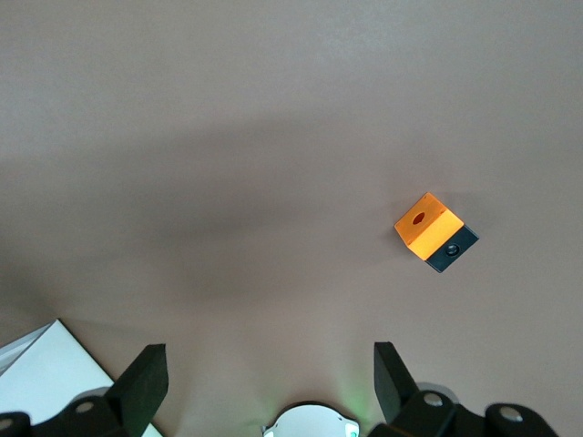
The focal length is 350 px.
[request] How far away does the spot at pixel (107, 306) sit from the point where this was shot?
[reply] The spot at pixel (107, 306) lies at roughly 23.3 inches from the camera.
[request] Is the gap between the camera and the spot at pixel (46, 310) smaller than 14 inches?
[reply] no
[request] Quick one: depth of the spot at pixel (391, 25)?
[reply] From the viewpoint of this photo, the spot at pixel (391, 25) is 16.9 inches away.
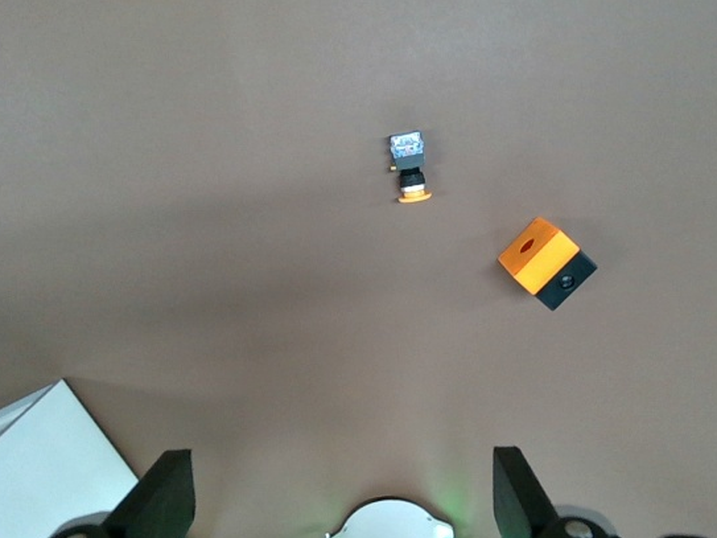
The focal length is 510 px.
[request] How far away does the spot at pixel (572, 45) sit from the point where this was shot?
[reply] The spot at pixel (572, 45) lies at roughly 21.6 inches from the camera.
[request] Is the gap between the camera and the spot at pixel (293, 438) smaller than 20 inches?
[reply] no
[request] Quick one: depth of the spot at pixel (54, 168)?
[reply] From the viewpoint of this photo, the spot at pixel (54, 168) is 23.5 inches away.
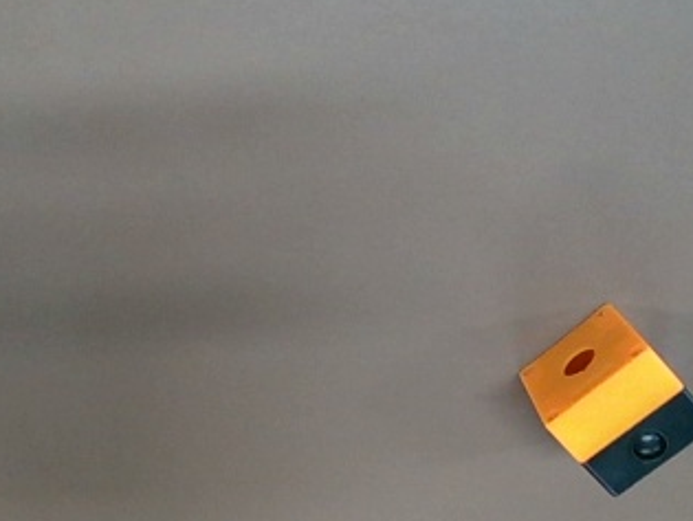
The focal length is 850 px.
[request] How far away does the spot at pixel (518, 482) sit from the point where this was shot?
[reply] The spot at pixel (518, 482) lies at roughly 22.3 inches from the camera.
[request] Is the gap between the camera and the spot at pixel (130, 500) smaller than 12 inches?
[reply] no
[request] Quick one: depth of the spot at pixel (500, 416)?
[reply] From the viewpoint of this photo, the spot at pixel (500, 416) is 21.7 inches away.
